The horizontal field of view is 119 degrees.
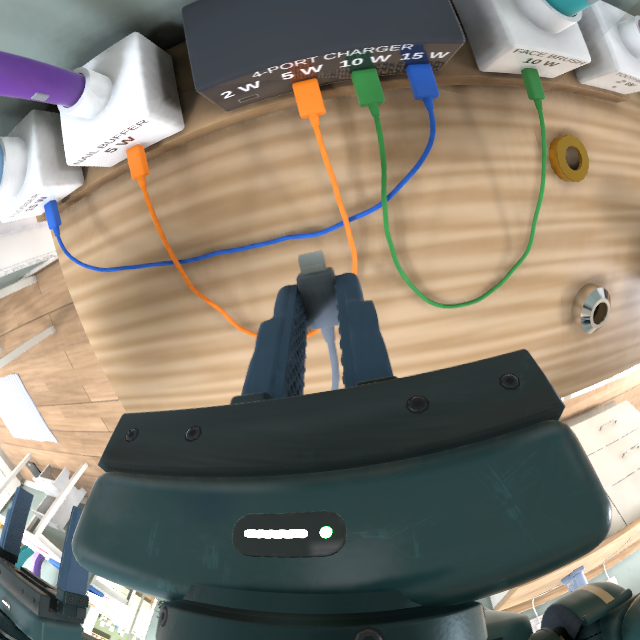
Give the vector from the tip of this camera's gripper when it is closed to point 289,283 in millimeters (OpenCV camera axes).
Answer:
(-28, -21, 122)

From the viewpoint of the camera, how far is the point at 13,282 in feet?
3.682

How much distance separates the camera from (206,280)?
276 millimetres

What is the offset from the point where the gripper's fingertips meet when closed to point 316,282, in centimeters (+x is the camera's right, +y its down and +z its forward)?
(-0.2, -0.6, -1.1)

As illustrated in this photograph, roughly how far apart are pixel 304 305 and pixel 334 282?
0.018 metres

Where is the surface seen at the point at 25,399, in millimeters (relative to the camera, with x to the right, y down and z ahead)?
(-2316, 625, 1570)

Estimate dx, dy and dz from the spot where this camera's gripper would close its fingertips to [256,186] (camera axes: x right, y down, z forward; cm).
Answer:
(-5.5, -10.2, 9.0)

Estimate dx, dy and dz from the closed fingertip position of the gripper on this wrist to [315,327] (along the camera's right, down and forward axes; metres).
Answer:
(-0.003, 0.015, -0.002)

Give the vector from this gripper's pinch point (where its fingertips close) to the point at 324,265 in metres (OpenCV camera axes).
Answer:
(0.002, -0.014, -0.011)

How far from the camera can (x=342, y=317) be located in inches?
4.49

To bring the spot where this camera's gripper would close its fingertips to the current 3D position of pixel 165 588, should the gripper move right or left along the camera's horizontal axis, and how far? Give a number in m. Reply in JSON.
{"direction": "left", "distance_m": 0.027}

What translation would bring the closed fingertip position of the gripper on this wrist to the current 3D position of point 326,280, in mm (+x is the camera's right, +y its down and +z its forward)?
(2, -7, -11)

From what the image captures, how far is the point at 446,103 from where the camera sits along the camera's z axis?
205 mm

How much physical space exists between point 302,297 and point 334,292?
1.5cm

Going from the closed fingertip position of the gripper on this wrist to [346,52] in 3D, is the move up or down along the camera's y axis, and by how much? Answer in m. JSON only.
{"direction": "up", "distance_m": 0.148}

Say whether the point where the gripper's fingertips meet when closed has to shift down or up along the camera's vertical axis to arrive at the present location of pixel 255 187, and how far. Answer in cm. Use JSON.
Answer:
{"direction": "up", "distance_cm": 10.2}

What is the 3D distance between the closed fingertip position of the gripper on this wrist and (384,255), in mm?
130

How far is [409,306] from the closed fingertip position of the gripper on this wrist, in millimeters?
150

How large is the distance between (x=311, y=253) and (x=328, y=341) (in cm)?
4.5

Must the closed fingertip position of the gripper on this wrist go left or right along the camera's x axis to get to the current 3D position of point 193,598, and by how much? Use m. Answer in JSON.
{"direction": "left", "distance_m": 0.020}
